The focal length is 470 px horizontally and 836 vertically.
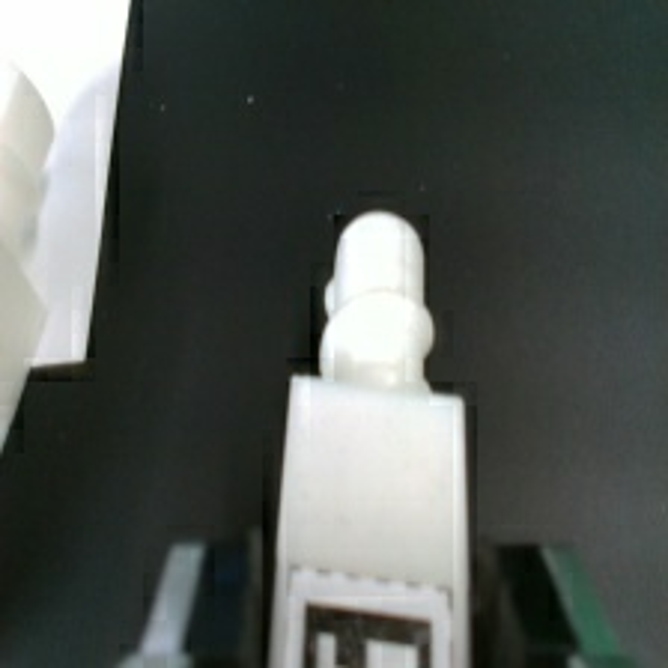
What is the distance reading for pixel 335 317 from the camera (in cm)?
8.6

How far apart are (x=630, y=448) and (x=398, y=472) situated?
0.223 ft

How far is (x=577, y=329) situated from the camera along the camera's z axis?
0.395 ft

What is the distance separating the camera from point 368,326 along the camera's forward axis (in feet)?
0.270

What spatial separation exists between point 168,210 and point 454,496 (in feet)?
0.305

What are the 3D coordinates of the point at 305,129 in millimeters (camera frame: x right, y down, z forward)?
(-10, -33, 140)

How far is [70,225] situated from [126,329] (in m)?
0.027

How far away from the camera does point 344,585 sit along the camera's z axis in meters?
0.073

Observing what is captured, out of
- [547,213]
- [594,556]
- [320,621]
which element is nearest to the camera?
[320,621]

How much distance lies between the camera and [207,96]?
0.144 m

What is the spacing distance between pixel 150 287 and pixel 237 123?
38mm

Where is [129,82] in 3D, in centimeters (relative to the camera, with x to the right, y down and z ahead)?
(-6.4, -4.3, 14.6)

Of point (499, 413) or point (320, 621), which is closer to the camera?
point (320, 621)

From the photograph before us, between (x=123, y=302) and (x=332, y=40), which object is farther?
(x=332, y=40)

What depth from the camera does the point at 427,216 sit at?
0.131 meters

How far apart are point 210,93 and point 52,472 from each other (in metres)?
0.073

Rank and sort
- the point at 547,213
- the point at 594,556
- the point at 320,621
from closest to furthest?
the point at 320,621, the point at 594,556, the point at 547,213

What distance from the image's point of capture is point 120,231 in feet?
0.428

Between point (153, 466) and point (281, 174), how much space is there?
0.056 meters

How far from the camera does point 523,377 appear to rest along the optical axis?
11.7cm

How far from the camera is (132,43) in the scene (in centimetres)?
15.0

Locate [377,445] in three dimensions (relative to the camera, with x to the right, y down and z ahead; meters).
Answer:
(0.006, 0.011, 0.079)

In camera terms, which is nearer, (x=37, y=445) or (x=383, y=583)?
(x=383, y=583)
